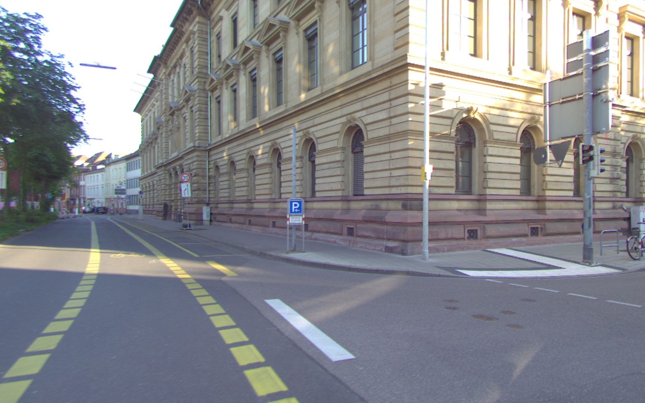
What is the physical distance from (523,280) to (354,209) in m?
7.41

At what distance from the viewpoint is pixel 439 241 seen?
12.6 metres

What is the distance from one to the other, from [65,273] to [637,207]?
70.1 ft

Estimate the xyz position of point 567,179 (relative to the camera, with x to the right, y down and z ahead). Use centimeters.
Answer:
(950, -84, 1556)

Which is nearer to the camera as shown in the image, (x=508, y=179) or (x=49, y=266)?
(x=49, y=266)

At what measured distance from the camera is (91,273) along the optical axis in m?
9.36

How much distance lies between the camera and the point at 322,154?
16.8 meters

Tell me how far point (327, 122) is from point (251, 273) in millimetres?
8600

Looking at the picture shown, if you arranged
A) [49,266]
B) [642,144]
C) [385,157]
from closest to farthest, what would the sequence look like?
[49,266]
[385,157]
[642,144]

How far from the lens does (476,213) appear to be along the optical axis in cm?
1371

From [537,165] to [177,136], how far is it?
31173 millimetres

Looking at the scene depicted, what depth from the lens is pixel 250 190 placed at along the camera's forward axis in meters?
24.5

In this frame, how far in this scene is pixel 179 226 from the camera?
2996cm

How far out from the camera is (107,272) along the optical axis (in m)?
9.60

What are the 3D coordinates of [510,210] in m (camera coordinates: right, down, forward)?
(6.58, 0.30, 14.05)

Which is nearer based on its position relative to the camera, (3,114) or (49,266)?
(49,266)

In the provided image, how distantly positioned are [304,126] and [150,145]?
147 feet

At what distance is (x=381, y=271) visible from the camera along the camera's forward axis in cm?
1024

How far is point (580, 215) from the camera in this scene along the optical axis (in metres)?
15.6

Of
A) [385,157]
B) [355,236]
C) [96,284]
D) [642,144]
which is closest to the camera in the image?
[96,284]

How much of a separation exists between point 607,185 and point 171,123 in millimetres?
35602

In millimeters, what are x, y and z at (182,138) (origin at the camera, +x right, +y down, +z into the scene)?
(-12547, -5486, 37194)
